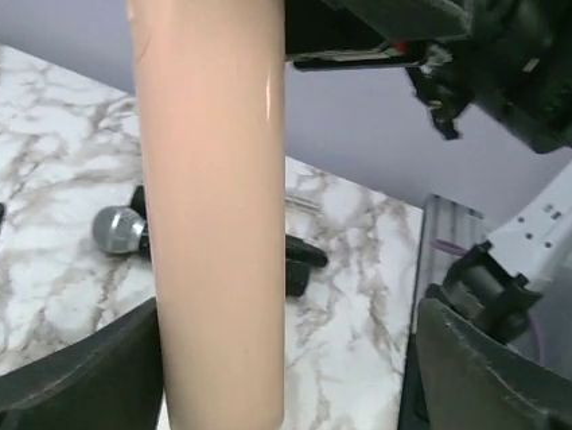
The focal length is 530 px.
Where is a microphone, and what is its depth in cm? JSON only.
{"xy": [120, 231], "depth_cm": 53.5}
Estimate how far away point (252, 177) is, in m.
0.115
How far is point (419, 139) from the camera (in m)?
0.778
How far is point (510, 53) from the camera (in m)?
0.227
